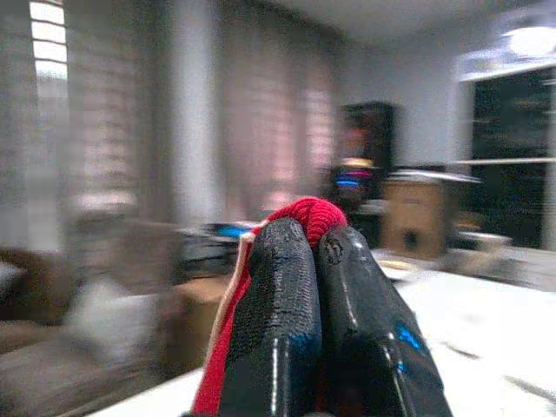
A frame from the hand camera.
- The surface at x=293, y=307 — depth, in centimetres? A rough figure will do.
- ~6 centimetres
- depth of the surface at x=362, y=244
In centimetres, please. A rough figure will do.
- ~8 centimetres
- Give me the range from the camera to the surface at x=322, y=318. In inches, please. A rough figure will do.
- ~3 inches
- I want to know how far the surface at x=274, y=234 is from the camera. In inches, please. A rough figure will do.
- ~3 inches
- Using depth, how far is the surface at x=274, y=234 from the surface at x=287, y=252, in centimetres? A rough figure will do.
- ~1 centimetre
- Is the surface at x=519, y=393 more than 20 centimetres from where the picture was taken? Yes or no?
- yes
